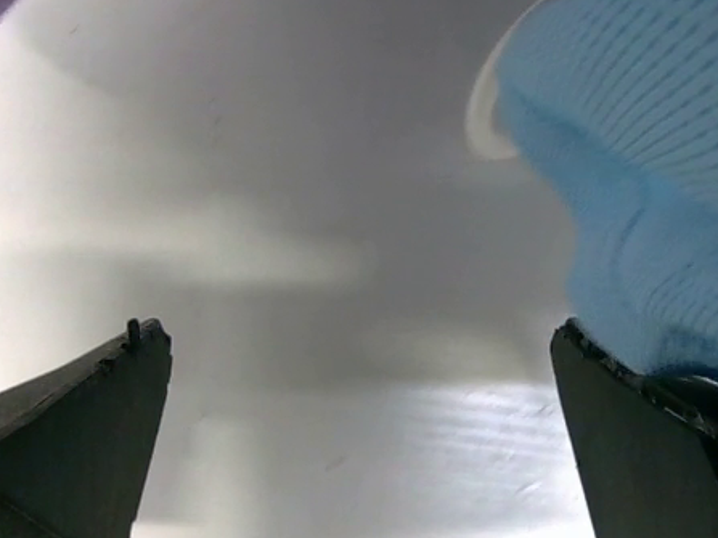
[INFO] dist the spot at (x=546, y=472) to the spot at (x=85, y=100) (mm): 161
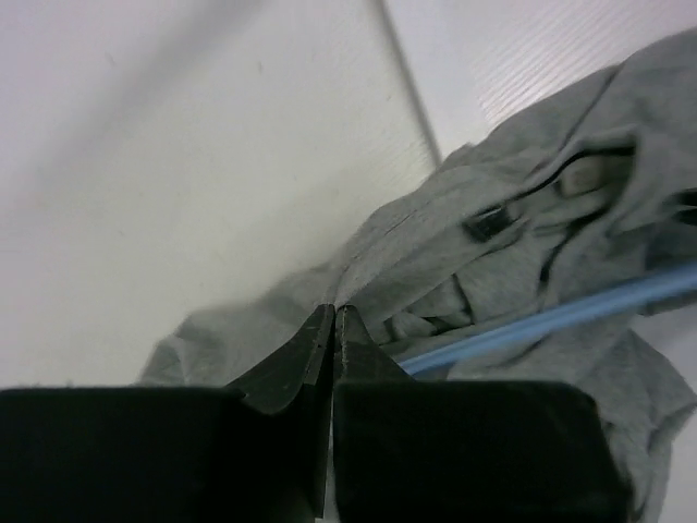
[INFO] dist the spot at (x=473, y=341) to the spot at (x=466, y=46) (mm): 166
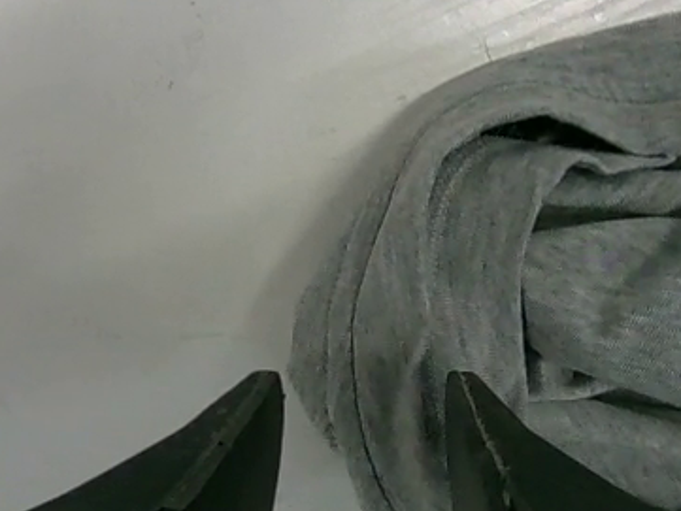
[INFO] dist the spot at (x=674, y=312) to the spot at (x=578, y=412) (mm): 34
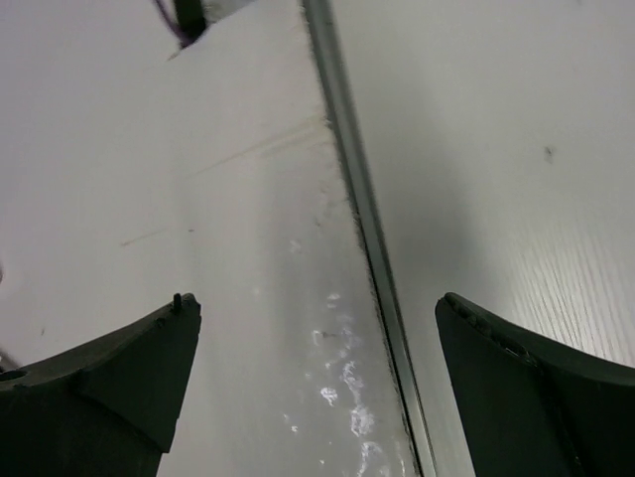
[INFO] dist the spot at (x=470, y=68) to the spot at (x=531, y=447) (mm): 249
